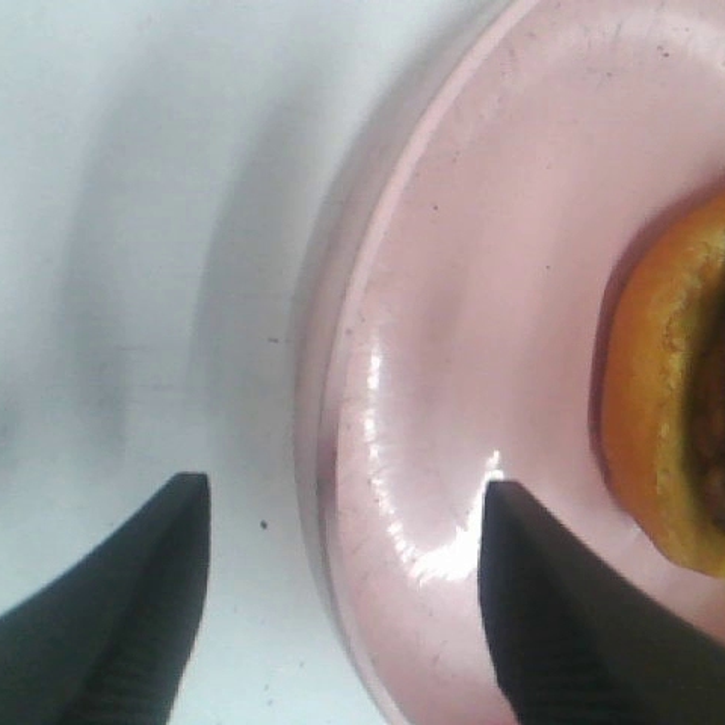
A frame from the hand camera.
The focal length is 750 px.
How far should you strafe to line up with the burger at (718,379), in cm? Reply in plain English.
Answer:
The left-right offset of the burger at (718,379) with respect to the end effector is 7.2 cm to the right.
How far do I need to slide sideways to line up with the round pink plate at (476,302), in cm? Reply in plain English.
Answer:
With respect to the gripper tips, the lateral displacement of the round pink plate at (476,302) is 2.2 cm to the right.
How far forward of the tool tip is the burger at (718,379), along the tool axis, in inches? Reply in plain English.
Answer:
The approach depth from the fingertips to the burger at (718,379) is about 2.0 in.
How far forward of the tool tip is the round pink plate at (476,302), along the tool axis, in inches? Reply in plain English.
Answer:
In the gripper's forward direction, the gap from the tips to the round pink plate at (476,302) measures 2.3 in.
